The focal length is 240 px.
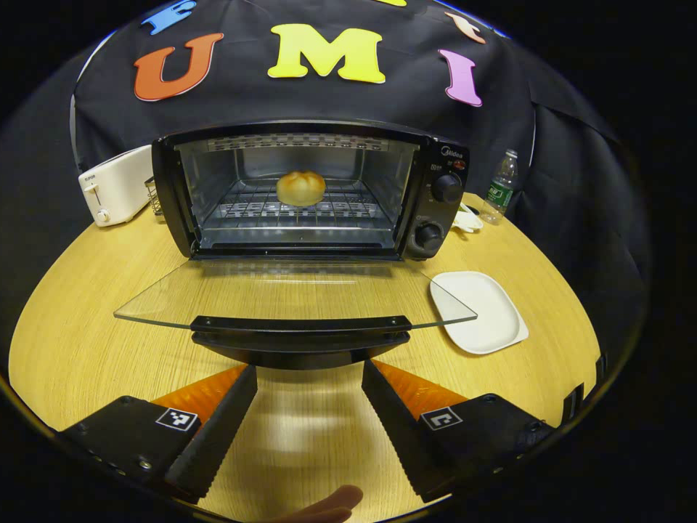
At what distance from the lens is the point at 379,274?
11.24 inches

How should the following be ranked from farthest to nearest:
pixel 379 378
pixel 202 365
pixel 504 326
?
pixel 504 326 → pixel 202 365 → pixel 379 378

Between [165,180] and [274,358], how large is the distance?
0.715 ft

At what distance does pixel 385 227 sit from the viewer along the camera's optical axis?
10.82 inches

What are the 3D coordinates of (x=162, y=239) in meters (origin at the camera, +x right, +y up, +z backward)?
(-0.299, 0.045, -0.288)

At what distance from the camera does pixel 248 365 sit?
0.122 metres

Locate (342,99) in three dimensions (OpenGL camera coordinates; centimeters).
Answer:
(0.6, 47.7, -46.2)

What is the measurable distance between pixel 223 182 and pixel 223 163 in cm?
3.6

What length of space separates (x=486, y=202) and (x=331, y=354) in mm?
503

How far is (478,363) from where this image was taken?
0.648 feet

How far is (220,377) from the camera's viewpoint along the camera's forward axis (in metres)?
0.102

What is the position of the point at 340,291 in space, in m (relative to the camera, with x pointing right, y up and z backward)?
(-0.008, -0.038, -0.255)

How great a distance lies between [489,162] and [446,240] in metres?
0.558

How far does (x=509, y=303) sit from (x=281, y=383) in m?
0.293

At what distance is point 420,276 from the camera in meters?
0.291

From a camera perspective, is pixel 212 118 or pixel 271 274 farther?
pixel 212 118

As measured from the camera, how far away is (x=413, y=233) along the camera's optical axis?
255mm

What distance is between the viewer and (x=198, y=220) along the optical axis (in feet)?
0.772

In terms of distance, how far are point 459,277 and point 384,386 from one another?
0.233m

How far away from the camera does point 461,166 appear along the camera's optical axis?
0.651ft

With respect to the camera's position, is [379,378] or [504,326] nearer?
[379,378]

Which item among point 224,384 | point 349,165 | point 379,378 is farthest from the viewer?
point 349,165

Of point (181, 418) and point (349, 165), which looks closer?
point (181, 418)
